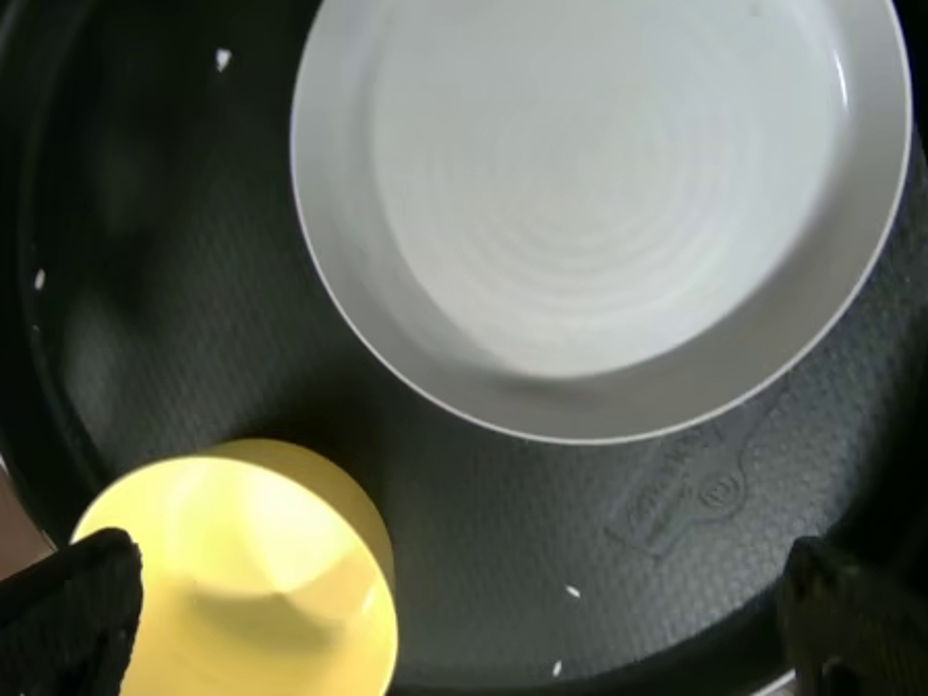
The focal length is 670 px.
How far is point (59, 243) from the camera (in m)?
0.256
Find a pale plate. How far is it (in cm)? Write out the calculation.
Position in the image: (601, 125)
Opposite edges: (299, 196), (897, 196)
Apparent span = 897 - 299 = 598 px
Actual span ≈ 18.5 cm
Distance from the camera = focal length · actual span / apparent span = 670 · 18.5 / 598 = 20.7 cm
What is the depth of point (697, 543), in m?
0.253
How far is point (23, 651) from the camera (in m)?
0.071
